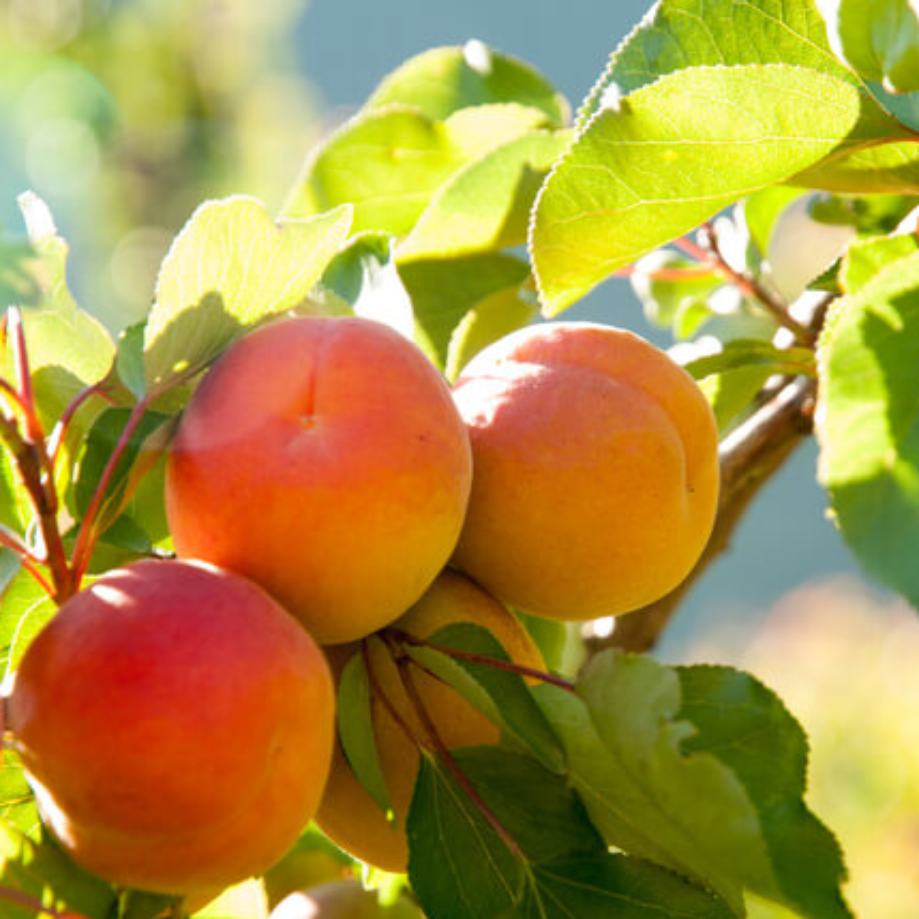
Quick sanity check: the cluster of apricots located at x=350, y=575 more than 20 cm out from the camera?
yes

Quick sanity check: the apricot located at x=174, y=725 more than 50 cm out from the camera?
no

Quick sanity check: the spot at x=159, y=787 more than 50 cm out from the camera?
no

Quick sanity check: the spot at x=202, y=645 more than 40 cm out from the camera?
no

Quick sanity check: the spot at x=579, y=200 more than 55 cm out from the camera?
no

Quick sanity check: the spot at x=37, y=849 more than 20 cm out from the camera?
yes

